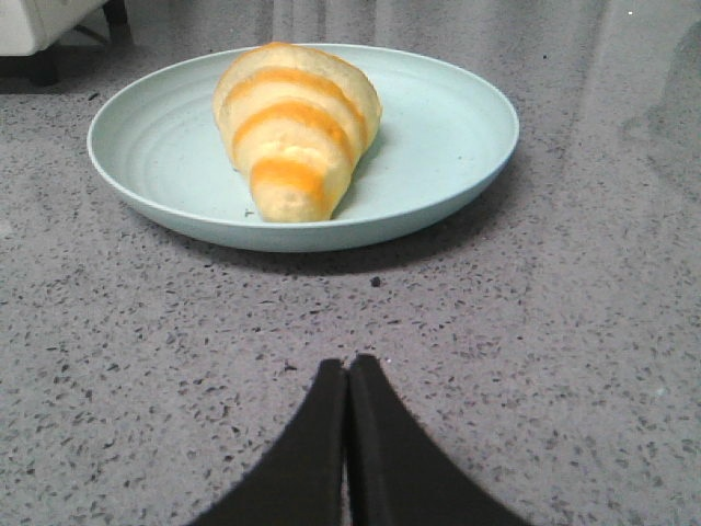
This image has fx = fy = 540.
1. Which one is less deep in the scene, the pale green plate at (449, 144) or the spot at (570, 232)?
the spot at (570, 232)
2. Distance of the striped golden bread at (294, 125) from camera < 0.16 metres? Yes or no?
No
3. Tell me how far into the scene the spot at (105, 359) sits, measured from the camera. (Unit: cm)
The spot at (105, 359) sits about 17 centimetres away.
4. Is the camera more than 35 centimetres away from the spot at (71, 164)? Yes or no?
No
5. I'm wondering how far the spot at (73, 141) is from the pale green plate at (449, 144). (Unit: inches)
About 8 inches.
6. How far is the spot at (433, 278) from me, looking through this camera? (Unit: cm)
The spot at (433, 278) sits about 21 centimetres away.
